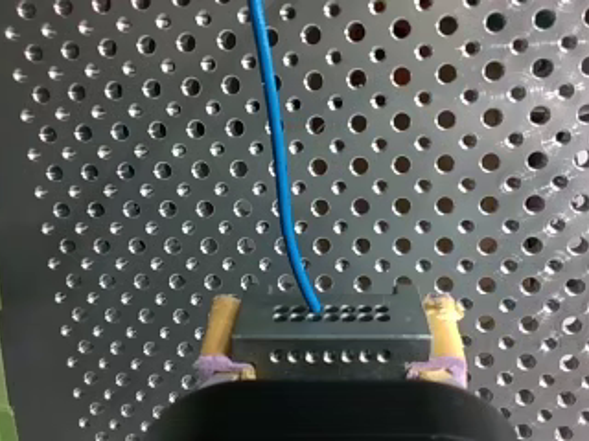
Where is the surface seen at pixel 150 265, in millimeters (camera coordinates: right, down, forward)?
(-77, 24, 302)

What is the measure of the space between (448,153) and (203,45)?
12.5cm

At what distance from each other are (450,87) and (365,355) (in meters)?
0.16

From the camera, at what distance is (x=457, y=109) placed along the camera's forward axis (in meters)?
0.25

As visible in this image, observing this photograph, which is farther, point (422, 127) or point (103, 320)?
point (103, 320)

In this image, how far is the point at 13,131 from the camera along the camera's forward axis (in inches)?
11.79

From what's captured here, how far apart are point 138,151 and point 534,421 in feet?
0.81

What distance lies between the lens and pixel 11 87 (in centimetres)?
29.3

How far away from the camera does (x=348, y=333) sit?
4.78 inches

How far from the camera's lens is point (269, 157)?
27.3 centimetres

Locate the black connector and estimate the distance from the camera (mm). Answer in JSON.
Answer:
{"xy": [330, 346], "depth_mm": 122}

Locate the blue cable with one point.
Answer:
(275, 138)

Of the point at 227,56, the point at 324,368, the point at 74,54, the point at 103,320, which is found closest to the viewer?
the point at 324,368

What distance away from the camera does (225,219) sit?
0.29 metres

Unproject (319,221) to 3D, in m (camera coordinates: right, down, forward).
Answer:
(0.012, 0.000, 0.275)

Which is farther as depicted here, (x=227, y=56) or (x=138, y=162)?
(x=138, y=162)

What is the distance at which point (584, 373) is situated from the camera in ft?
0.87

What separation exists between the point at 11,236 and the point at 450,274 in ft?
0.78

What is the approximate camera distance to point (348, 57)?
0.833ft
